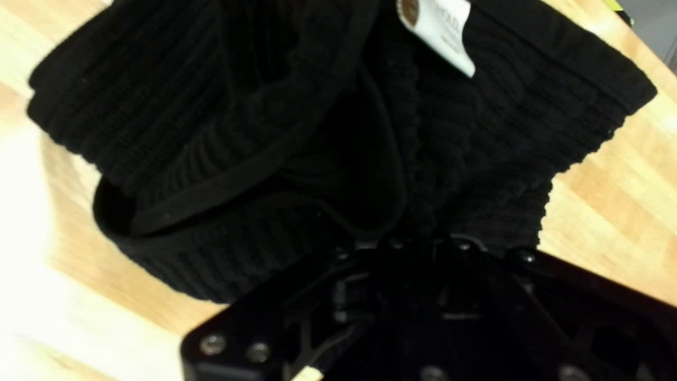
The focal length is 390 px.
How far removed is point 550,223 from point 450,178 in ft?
0.445

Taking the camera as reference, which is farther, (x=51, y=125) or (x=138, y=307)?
(x=138, y=307)

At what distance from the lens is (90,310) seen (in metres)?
0.167

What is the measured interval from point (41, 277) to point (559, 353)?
0.618ft

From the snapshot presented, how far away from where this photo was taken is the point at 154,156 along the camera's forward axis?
5.60 inches

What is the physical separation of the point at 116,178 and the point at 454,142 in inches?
5.07

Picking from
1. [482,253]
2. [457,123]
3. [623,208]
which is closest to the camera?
[482,253]

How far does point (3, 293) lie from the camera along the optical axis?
15.8 centimetres

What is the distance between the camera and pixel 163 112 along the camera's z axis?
0.142 metres

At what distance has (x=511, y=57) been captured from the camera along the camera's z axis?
16.5 cm

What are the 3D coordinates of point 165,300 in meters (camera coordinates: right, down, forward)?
(-0.079, 0.049, 0.177)

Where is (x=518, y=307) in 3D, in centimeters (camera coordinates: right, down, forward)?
(4.2, 2.7, 9.1)

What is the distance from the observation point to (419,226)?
0.145 meters

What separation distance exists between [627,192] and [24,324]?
0.354m

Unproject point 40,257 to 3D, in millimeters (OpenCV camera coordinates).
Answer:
(-125, 27, 162)

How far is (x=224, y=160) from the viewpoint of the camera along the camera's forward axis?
5.01 inches

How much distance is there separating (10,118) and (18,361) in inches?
3.91

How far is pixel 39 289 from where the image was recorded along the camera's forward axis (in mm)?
162

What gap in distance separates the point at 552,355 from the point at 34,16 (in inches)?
8.51

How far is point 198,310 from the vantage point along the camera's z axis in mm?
181

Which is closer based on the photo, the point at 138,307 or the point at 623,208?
the point at 138,307

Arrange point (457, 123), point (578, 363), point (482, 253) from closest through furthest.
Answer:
1. point (578, 363)
2. point (482, 253)
3. point (457, 123)

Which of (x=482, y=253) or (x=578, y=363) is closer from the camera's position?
(x=578, y=363)
